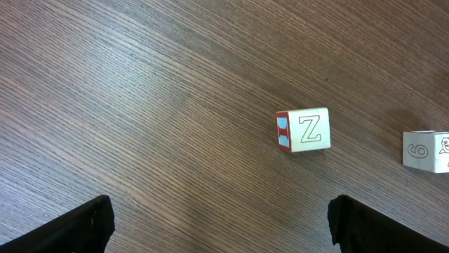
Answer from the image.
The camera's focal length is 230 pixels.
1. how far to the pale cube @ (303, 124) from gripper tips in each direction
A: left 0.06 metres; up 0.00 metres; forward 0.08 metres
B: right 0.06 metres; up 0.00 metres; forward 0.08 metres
B
